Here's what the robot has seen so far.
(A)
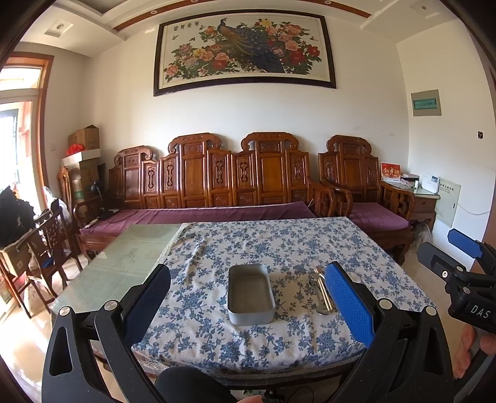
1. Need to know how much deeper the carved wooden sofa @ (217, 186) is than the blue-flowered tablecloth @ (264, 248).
Relative to the blue-flowered tablecloth @ (264, 248), the carved wooden sofa @ (217, 186) is further back by 2.9 ft.
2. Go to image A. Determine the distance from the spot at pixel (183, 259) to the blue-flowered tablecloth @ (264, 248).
The direct distance between the spot at pixel (183, 259) and the blue-flowered tablecloth @ (264, 248) works out to 1.1 ft.
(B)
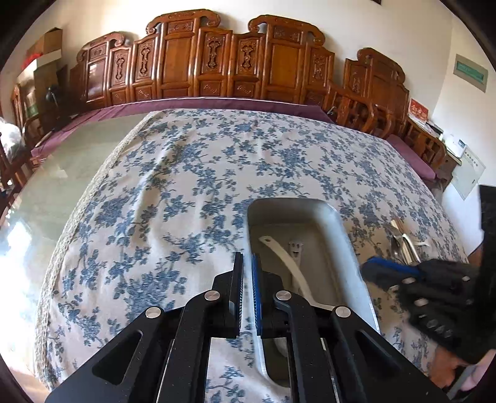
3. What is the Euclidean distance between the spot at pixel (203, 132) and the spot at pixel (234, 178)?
The 3D distance between the spot at pixel (203, 132) and the spot at pixel (234, 178) comes to 0.7 ft.
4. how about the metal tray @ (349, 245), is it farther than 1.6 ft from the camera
No
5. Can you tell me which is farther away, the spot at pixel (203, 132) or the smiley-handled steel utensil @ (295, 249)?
Comparing the smiley-handled steel utensil @ (295, 249) and the spot at pixel (203, 132), the more distant object is the spot at pixel (203, 132).
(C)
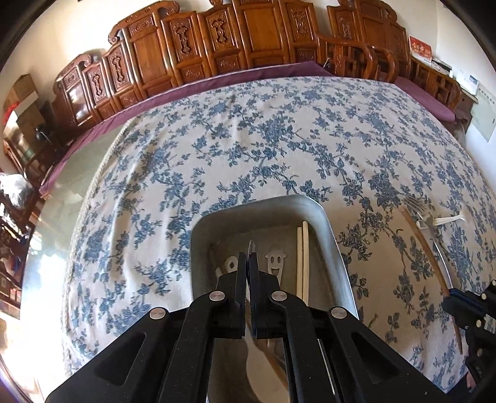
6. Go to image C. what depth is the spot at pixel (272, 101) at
From where the picture was taken, the spot at pixel (272, 101) is about 1.3 ft away.
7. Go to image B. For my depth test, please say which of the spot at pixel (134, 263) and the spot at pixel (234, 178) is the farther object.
Out of the spot at pixel (134, 263) and the spot at pixel (234, 178), the one further from the camera is the spot at pixel (234, 178).
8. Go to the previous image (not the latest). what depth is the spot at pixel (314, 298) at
From where the picture was taken, the spot at pixel (314, 298) is about 0.7 ft away.
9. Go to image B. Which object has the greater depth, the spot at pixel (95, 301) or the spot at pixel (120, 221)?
From the camera's viewpoint, the farther of the spot at pixel (95, 301) and the spot at pixel (120, 221) is the spot at pixel (120, 221).
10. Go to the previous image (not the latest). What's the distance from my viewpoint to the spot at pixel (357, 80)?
The camera is separated from the spot at pixel (357, 80) by 3.3 ft.
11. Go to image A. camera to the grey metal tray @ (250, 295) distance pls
The grey metal tray @ (250, 295) lies at roughly 1.8 ft from the camera.
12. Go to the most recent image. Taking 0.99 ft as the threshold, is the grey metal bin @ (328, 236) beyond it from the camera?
No
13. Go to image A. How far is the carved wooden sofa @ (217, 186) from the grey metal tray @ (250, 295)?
Between the carved wooden sofa @ (217, 186) and the grey metal tray @ (250, 295), the distance is 4.2 ft.
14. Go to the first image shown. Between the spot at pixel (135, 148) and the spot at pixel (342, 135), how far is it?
Between the spot at pixel (342, 135) and the spot at pixel (135, 148), the distance is 6.9 ft.
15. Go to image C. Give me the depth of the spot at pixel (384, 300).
The distance from the camera to the spot at pixel (384, 300) is 0.5 ft.
